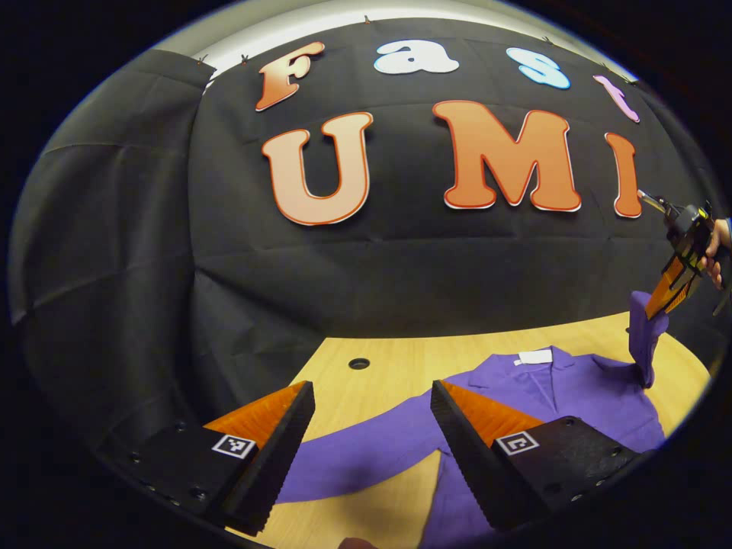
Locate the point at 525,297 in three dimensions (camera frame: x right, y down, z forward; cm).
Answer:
(47.1, 7.6, 60.7)

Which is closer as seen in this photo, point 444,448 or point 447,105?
point 444,448

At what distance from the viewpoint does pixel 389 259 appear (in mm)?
655

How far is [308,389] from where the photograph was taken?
13.4 centimetres

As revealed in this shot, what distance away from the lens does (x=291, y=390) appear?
0.126 meters

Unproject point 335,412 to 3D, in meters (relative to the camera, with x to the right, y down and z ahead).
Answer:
(-0.064, 0.319, 0.423)

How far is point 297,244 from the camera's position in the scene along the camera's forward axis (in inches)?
27.52

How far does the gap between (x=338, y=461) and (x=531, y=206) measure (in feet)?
2.491

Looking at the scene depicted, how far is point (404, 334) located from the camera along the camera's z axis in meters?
0.725

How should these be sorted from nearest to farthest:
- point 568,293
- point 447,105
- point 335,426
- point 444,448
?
point 444,448
point 335,426
point 447,105
point 568,293

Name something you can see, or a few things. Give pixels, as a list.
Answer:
- sleeve [646,336]

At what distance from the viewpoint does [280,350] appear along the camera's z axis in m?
0.815

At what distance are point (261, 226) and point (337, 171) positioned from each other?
0.307 m

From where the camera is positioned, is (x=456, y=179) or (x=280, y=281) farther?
(x=280, y=281)

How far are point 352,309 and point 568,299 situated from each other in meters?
0.699

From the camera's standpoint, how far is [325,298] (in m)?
0.737

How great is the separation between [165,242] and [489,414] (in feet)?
3.061

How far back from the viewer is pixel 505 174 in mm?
496
